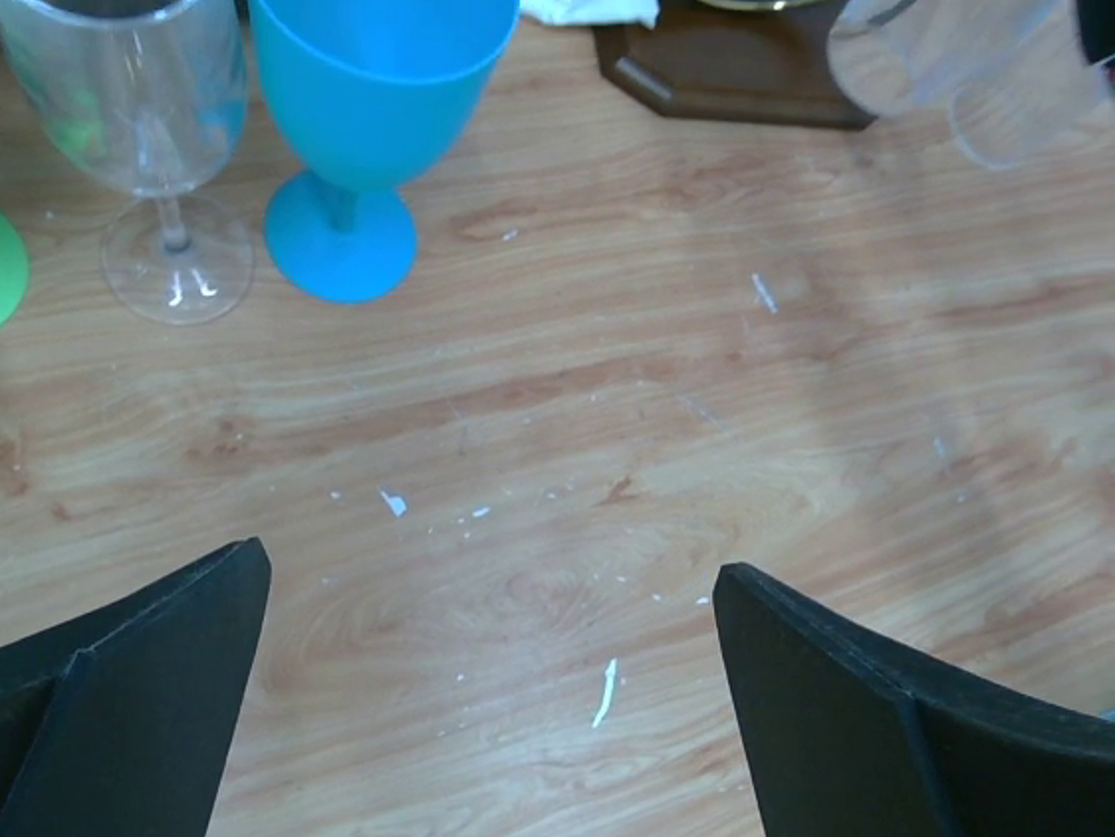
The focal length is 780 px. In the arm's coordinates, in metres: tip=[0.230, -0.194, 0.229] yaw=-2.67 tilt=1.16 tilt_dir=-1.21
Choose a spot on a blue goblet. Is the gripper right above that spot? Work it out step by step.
Blue goblet: pixel (371, 82)
Where the gripper would land: (366, 641)
Error right in the picture ~ -0.028 m
Error up in the picture ~ 0.150 m
Picture right, in the arm's axes = (cos(yaw), sin(yaw)) = (cos(-2.67), sin(-2.67)) = (-0.891, -0.454)
Picture up, in the arm's axes = (-sin(yaw), cos(yaw)) = (0.454, -0.891)
Move = error right * picture right + error up * picture up = -0.028 * (-0.891, -0.454) + 0.150 * (0.454, -0.891) = (0.093, -0.121) m
Goal = tip + move = (0.230, -0.194) + (0.093, -0.121) = (0.323, -0.315) m
Length of the move = sqrt(0.093**2 + (-0.121)**2) = 0.153 m
Lined up (within 0.02 m)? 0.153 >= 0.02, so no
